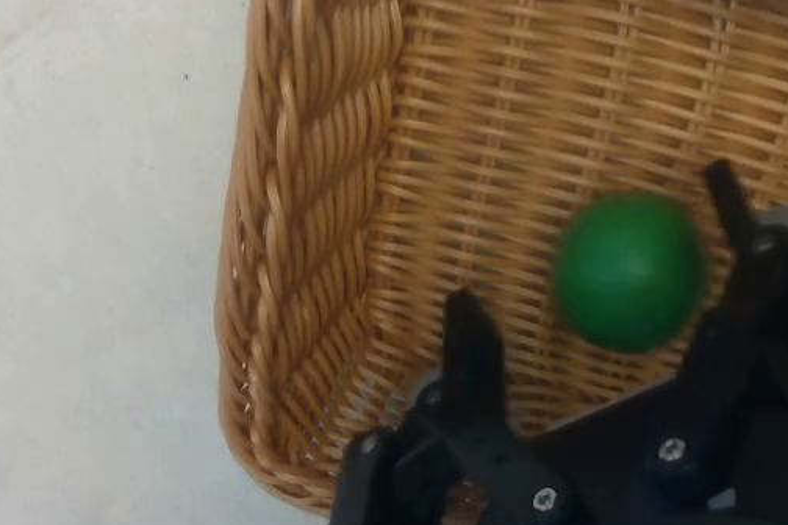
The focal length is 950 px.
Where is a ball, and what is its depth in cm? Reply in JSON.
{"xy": [629, 269], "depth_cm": 25.7}
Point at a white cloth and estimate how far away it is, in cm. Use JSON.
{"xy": [89, 310], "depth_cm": 31.3}
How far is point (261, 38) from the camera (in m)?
0.21
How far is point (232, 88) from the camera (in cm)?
27.9
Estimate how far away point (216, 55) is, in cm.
27.5
